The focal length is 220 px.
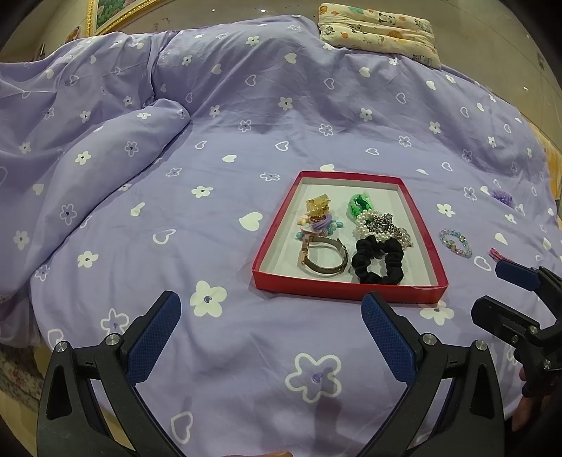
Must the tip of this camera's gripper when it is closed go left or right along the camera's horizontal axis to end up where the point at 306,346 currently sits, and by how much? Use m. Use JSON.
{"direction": "right", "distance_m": 0.029}

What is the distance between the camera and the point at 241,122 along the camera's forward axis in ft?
1.940

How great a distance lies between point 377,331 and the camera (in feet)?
0.282

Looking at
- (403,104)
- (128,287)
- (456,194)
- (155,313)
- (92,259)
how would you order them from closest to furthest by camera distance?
(155,313)
(128,287)
(92,259)
(456,194)
(403,104)

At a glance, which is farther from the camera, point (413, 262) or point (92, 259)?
point (92, 259)

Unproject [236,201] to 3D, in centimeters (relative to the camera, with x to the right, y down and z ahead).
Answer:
(-6.2, -5.2, 37.6)

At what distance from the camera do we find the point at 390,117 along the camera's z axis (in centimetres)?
51.9

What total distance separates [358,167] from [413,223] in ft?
0.752

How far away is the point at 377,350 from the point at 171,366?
0.606 ft

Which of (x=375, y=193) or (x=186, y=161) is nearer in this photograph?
(x=375, y=193)

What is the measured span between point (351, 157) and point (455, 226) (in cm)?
30.0

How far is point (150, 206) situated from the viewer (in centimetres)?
37.9

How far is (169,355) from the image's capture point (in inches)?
6.69

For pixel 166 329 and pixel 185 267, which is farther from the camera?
pixel 185 267

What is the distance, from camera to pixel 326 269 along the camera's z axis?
23.5cm

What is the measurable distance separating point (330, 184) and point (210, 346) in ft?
1.204

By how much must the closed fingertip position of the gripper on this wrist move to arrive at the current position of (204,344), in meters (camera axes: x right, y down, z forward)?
(-0.062, 0.071, 0.046)

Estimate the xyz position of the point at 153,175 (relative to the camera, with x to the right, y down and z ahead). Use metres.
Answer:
(-0.303, -0.143, 0.487)

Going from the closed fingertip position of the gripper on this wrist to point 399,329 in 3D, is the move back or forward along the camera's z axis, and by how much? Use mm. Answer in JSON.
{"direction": "back", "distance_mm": 60}

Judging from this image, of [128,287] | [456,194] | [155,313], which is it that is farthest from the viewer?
[456,194]

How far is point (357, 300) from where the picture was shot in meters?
0.194

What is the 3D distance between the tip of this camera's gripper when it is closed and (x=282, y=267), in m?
0.126

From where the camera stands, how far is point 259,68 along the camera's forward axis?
51.9 cm

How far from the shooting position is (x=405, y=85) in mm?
473

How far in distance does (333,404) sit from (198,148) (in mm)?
640

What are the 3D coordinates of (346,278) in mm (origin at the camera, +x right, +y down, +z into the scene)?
(85, 53, 229)

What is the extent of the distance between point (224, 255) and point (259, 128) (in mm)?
450
